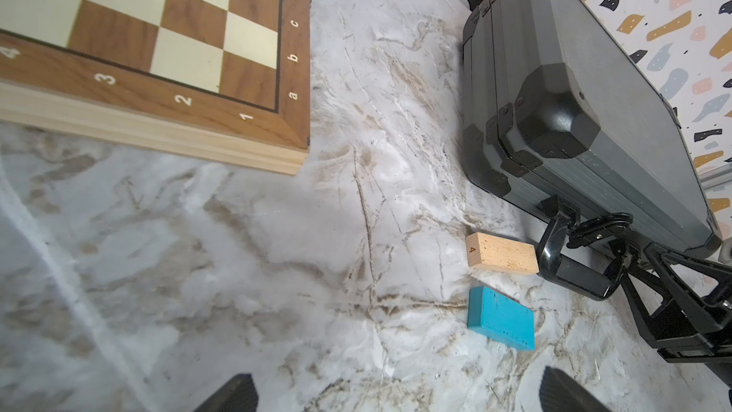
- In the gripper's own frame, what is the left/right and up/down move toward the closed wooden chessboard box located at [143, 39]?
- Left by 11.3 centimeters and up by 9.7 centimeters.
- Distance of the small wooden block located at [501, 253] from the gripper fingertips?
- Approx. 17.5 centimeters.
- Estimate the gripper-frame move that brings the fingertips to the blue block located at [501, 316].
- Right by 7.8 centimeters, down by 7.2 centimeters and forward by 10.5 centimeters.
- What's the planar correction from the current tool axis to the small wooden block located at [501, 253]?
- Right by 8.6 centimeters and down by 4.6 centimeters.
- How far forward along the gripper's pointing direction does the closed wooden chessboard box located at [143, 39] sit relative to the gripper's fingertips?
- Approx. 8.8 centimeters.
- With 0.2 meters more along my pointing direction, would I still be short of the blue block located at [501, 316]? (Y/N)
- N.
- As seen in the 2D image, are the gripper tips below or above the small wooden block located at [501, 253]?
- Below.
